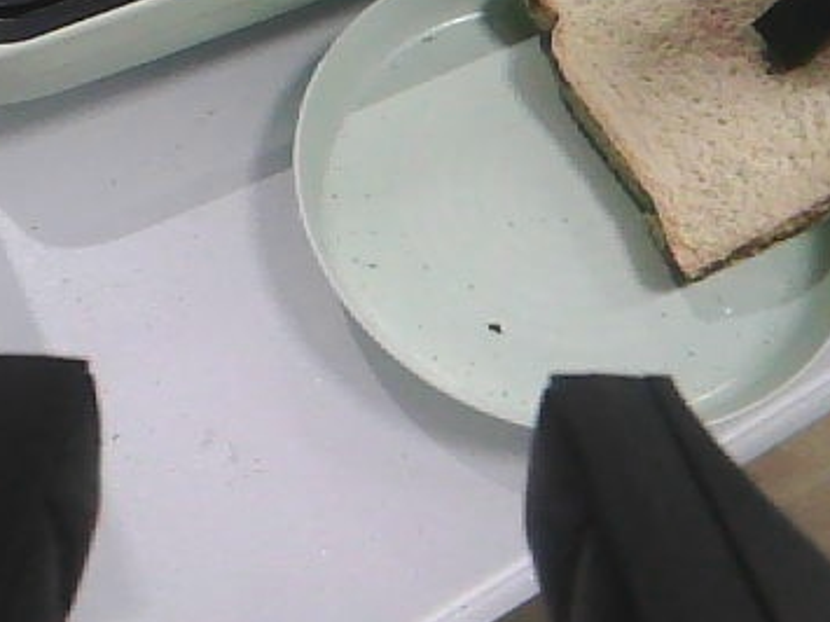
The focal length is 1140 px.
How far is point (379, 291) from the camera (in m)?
0.369
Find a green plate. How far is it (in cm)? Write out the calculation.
Position in the image: (478, 237)
Opposite edges: (325, 55), (772, 393)
Size in pixels = √((772 - 325)² + (393 - 55)²) = 560 px
Real size ≈ 17.9 cm
Distance = focal length × real size / size in pixels = 1140 × 17.9 / 560 = 36.4 cm
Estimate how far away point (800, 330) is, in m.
0.366
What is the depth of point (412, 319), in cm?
36.5
